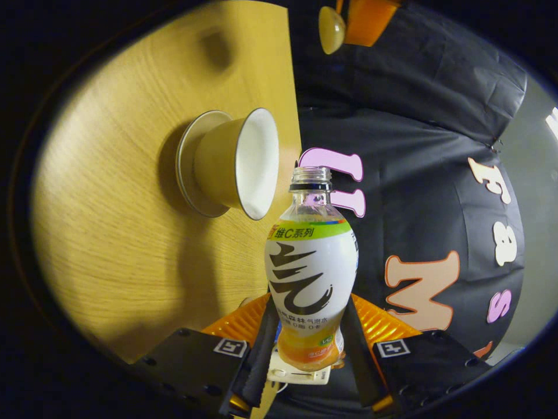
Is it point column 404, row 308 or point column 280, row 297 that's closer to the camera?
Point column 280, row 297 is nearer.
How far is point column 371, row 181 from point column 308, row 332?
That's roughly 67.7 cm.
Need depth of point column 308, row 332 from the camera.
Its depth is about 9.3 cm.
